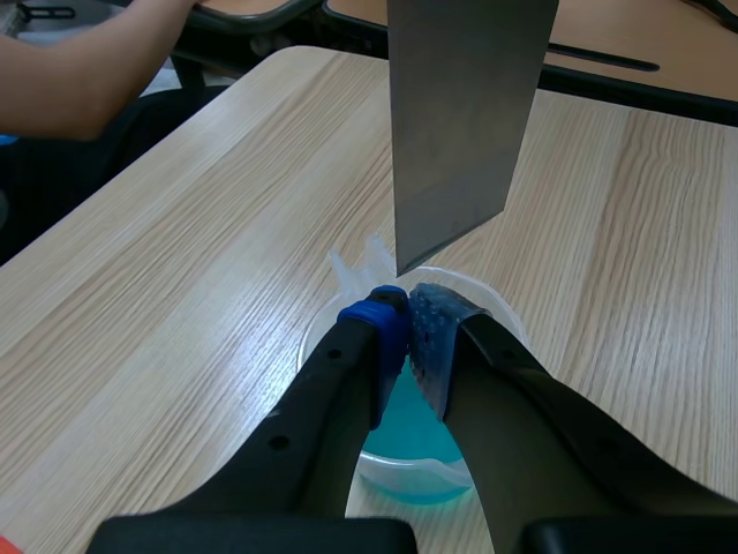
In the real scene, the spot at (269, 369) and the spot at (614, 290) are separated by 23.4 cm, point to point.
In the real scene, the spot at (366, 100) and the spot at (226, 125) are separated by 14.2 cm, point to point.
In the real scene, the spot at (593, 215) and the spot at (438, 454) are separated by 24.5 cm, point to point.
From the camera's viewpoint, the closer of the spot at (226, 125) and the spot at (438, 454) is the spot at (438, 454).
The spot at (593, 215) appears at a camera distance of 35.1 cm.
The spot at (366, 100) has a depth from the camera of 46.2 cm.
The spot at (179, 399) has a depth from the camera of 26.8 cm.
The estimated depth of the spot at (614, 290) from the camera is 30.6 cm.
